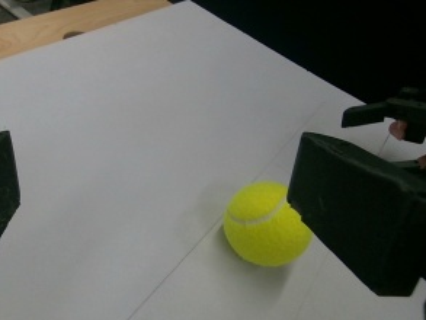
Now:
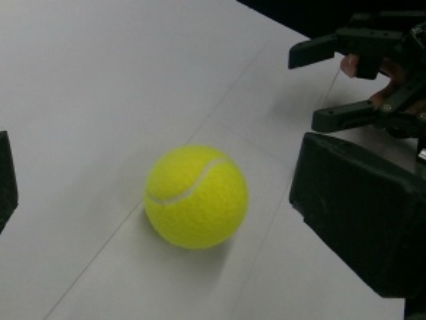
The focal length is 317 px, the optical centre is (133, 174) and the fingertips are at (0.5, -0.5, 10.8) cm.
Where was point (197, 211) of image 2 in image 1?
[273, 232]
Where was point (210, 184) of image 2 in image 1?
[285, 212]
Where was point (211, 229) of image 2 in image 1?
[283, 248]
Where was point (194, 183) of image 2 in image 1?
[272, 210]
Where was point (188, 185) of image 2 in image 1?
[267, 211]
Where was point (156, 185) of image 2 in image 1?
[239, 209]
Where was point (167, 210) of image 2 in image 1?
[248, 229]
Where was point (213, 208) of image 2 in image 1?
[286, 232]
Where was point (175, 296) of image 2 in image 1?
[245, 303]
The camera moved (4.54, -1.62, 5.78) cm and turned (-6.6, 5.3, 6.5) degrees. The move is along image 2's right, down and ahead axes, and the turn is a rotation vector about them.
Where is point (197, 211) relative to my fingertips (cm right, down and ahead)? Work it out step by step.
Same point in image 1: (273, 232)
Lens distortion: small
With the camera's turn undone = (273, 232) rotated by (6.6, -5.3, -6.5) degrees = (241, 180)
Disparity in x = 241 − 197 = 44 px
Pixels from centre = 241 − 133 = 108 px
Depth = (focal length × move right − pixels from centre × move ahead) ÷ disparity = (317 × 4.54 − 108 × 5.78) ÷ 44 = (1439.18 − 624.24) ÷ 44 = 814.94 ÷ 44 = 18.5 cm
Right of the camera = (x − centre x) × depth ÷ focal length = (197 − 133) × 18.5 ÷ 317 = 3.7 cm
Down from the camera = (y − centre y) × depth ÷ focal length = (211 − 174) × 18.5 ÷ 317 = 2.2 cm
Offset = (right, down, depth) − fingertips = (3.7, 2.2, 18.5) − (0.5, -0.5, 10.8) = (3.2, 2.7, 7.7) cm
Between the fingers? no
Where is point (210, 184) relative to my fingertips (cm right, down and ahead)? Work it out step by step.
Same point in image 1: (285, 212)
Lens distortion: small
With the camera's turn undone = (285, 212) rotated by (6.6, -5.3, -6.5) degrees = (251, 160)
Disparity in x = 251 − 210 = 41 px
Pixels from centre = 251 − 133 = 118 px
Depth = (focal length × move right − pixels from centre × move ahead) ÷ disparity = (317 × 4.54 − 118 × 5.78) ÷ 41 = (1439.18 − 682.04) ÷ 41 = 757.14 ÷ 41 = 18.5 cm
Right of the camera = (x − centre x) × depth ÷ focal length = (210 − 133) × 18.5 ÷ 317 = 4.5 cm
Down from the camera = (y − centre y) × depth ÷ focal length = (184 − 174) × 18.5 ÷ 317 = 0.6 cm
Offset = (right, down, depth) − fingertips = (4.5, 0.6, 18.5) − (0.5, -0.5, 10.8) = (4.0, 1.1, 7.7) cm
Between the fingers? no
